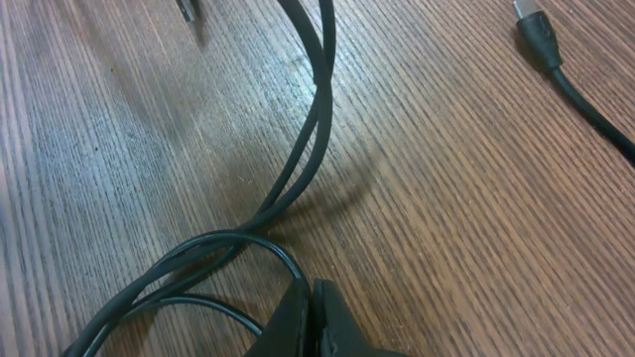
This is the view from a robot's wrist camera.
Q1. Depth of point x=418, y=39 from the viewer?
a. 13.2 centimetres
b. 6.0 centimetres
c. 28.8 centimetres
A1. a.

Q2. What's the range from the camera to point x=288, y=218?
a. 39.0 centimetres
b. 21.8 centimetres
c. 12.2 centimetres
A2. c.

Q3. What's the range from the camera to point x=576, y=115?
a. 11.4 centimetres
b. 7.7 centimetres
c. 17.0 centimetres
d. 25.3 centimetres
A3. a.

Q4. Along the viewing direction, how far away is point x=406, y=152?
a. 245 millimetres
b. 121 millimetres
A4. b.

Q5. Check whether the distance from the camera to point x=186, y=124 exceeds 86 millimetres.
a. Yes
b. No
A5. a.

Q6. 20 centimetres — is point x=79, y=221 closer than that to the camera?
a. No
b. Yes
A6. b.

